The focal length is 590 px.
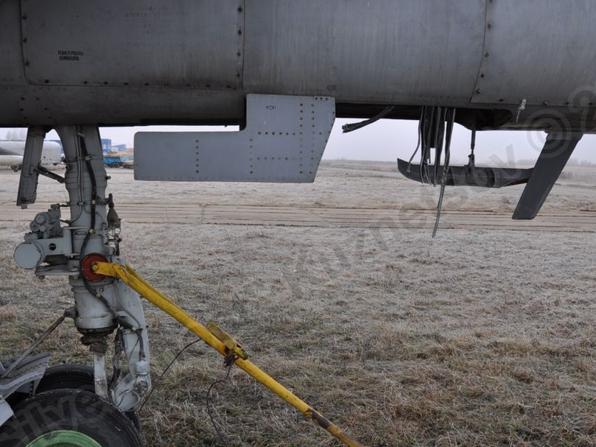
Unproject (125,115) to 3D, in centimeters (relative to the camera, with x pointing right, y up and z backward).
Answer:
(-107, 67, -357)

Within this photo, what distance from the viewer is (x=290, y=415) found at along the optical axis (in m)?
4.75

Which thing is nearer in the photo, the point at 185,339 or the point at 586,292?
the point at 185,339

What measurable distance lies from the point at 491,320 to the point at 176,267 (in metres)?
5.25

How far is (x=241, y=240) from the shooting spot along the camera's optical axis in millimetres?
13480

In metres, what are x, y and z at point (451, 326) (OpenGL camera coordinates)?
(1.90, -1.29, -7.57)

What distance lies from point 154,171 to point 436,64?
1.75 metres

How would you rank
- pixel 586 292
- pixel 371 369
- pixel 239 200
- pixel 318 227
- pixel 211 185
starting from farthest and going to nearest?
pixel 211 185 → pixel 239 200 → pixel 318 227 → pixel 586 292 → pixel 371 369

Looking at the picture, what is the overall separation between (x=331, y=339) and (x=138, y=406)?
353 centimetres

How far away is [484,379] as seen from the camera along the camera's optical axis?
5746mm

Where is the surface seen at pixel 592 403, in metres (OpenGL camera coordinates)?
(2.51, -1.55, -5.34)

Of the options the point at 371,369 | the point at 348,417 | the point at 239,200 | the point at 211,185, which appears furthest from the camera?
the point at 211,185

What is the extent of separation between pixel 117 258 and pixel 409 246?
10.7 metres

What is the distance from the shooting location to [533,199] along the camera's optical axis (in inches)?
171

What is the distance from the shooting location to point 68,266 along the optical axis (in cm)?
363

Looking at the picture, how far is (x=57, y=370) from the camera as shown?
400cm

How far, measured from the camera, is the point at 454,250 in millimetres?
13210

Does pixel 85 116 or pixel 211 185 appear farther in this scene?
pixel 211 185

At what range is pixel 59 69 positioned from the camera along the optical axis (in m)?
3.32

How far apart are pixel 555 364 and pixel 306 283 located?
166 inches

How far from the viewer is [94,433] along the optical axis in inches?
124

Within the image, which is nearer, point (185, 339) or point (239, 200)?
point (185, 339)

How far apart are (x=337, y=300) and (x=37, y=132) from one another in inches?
223
